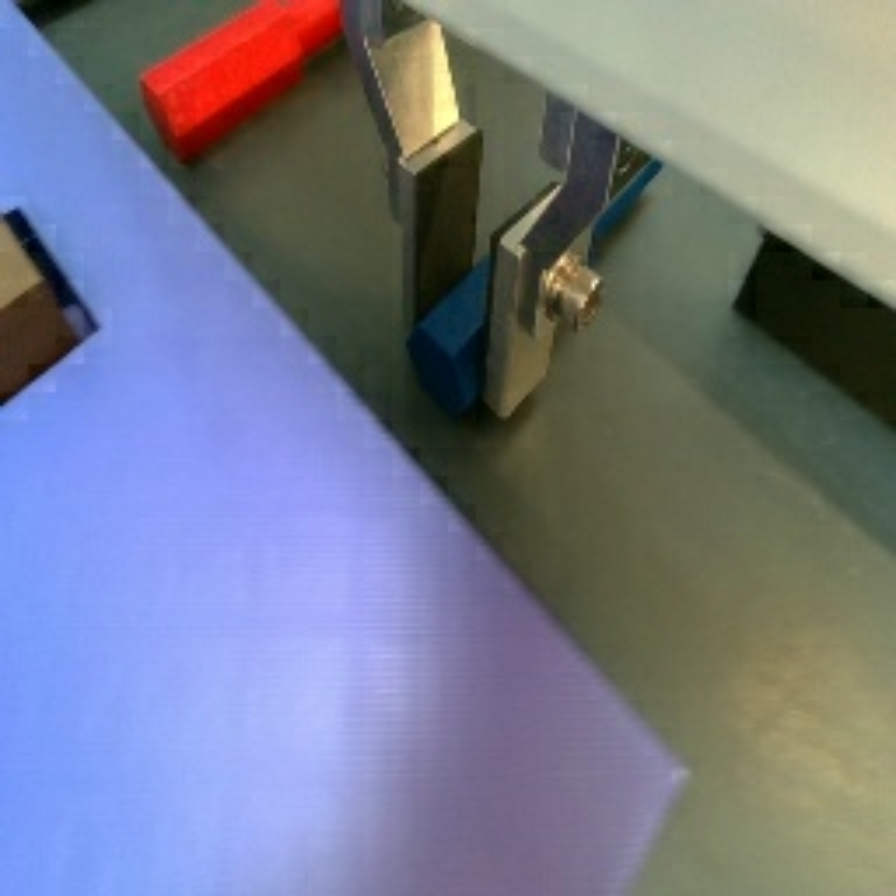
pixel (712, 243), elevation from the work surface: 0.0 inches
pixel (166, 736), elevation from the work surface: 2.1 inches
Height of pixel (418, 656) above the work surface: 2.1 inches
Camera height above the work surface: 4.8 inches
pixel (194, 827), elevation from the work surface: 2.1 inches
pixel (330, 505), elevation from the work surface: 2.1 inches
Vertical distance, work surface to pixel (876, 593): 0.0 inches
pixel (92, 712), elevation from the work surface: 2.1 inches
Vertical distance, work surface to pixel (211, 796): 2.1 inches
